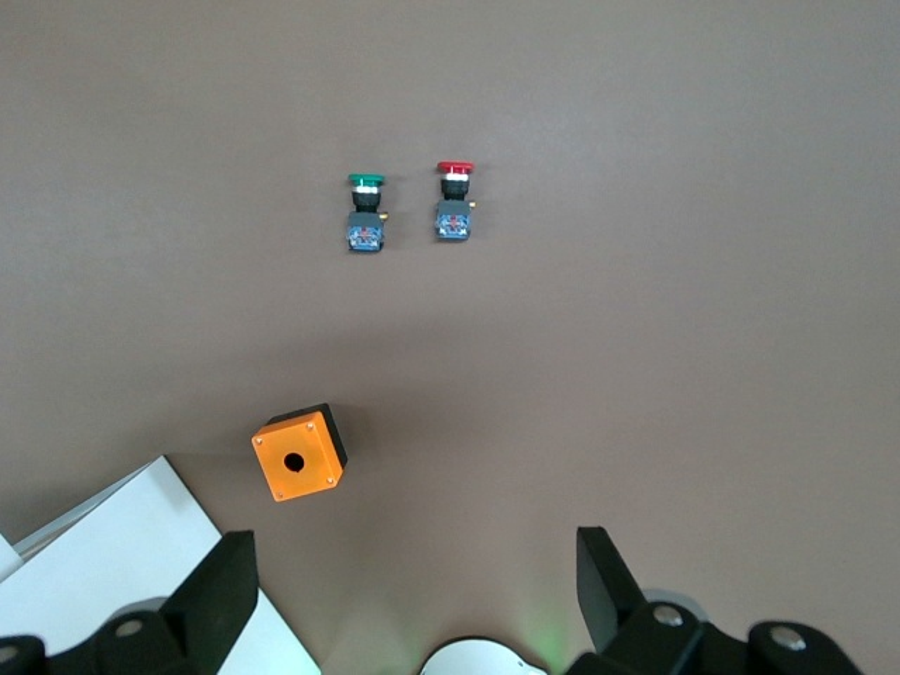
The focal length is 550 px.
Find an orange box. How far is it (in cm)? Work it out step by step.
Location: (298, 446)
Endpoints: (287, 414), (313, 492)
Size in the image = √((313 − 287)² + (492 − 414)²) = 82 px
Real size ≈ 8.9 cm
Depth = focal length × real size ÷ size in the image = 550 × 8.9 ÷ 82 = 59.7 cm
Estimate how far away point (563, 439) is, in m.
0.638
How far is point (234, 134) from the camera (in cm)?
57.1
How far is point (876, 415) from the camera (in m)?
0.626
